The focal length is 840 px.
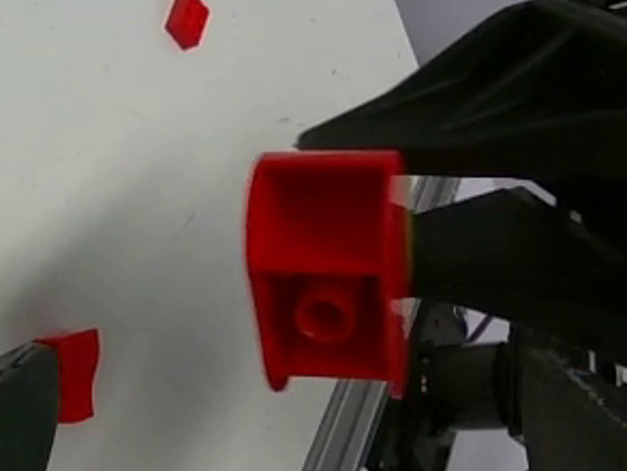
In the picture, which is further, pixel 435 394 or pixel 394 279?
pixel 435 394

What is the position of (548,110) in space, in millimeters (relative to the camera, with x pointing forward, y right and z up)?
(215, 60, 32)

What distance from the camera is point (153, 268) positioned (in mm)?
373

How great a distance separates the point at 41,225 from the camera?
0.320 meters

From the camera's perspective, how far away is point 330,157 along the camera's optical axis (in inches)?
7.25

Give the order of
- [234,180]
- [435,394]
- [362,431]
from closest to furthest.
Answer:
[234,180] → [362,431] → [435,394]

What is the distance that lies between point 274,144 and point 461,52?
257 mm

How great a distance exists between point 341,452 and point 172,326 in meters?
0.170

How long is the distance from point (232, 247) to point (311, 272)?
0.253 meters

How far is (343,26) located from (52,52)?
0.945ft

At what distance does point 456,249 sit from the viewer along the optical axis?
240 millimetres

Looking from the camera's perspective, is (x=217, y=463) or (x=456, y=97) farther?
(x=217, y=463)

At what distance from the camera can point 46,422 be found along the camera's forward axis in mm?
144

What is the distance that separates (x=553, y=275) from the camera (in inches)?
8.96

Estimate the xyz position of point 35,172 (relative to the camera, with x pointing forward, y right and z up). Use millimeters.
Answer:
(321, -106, 24)

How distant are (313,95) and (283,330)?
0.357 meters

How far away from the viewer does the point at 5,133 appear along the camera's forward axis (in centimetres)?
31.0

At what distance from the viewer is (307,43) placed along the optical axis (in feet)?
1.750

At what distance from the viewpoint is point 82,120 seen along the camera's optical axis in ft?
1.139

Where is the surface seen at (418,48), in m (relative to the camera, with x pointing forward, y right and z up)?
(0.756, 0.093, 0.166)

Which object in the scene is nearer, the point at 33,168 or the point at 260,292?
the point at 260,292

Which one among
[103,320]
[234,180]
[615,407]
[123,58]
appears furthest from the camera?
[234,180]

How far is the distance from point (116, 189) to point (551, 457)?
267 mm
